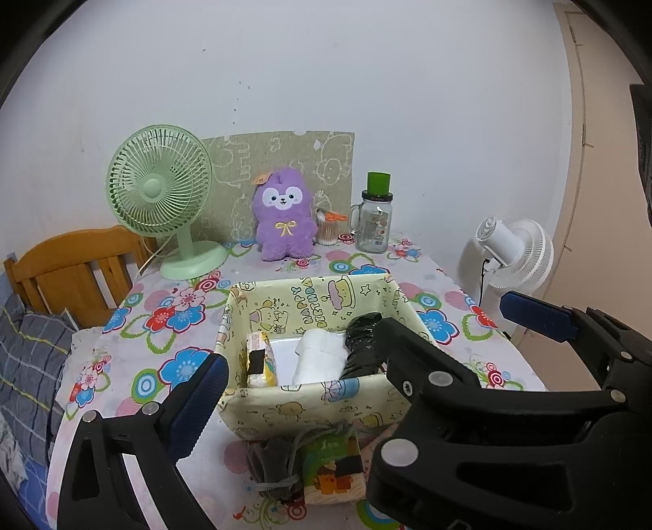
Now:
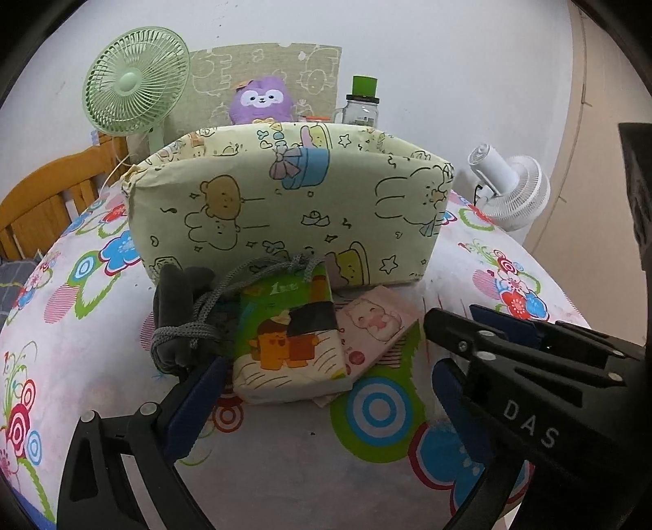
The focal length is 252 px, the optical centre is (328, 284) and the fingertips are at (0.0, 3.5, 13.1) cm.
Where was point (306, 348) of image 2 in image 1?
[346, 483]
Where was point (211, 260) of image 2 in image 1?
[280, 429]
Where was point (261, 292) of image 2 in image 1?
[315, 446]
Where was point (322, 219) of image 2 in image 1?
[353, 408]
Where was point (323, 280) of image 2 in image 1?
[354, 440]
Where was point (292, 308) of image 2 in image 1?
[337, 459]
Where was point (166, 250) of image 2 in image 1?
[249, 425]
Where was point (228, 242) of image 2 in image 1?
[291, 422]
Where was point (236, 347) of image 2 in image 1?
[305, 481]
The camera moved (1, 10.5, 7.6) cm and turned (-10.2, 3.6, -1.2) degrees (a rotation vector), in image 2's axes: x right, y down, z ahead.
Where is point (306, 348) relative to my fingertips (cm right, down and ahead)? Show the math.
Same point in image 1: (346, 483)
Lens distortion: too large to triangulate
Depth by eye ≈ 11.1 cm
Right of the camera = (x - centre x) × depth / focal length = (306 - 328) × 11.1 / 252 = -1.0 cm
Down from the camera = (y - centre y) × depth / focal length = (348 - 284) × 11.1 / 252 = 2.8 cm
From the fingertips = (right, down, depth) - fingertips = (-1.0, 2.8, 11.1) - (0.0, 3.5, 13.1) = (-1.0, -0.7, -2.0) cm
Is that point where the fingertips would close? maybe
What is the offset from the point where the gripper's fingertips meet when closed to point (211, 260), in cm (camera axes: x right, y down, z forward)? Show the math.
Same point in image 1: (280, 429)
Lens distortion: too large to triangulate
Depth by eye ≈ 13.4 cm
Right of the camera ≈ -6.8 cm
Down from the camera ≈ -1.4 cm
From the fingertips = (right, down, depth) - fingertips = (-6.8, -1.4, 13.4) - (0.0, 3.5, 13.1) = (-6.8, -4.9, 0.3) cm
Is that point where the fingertips would close? no
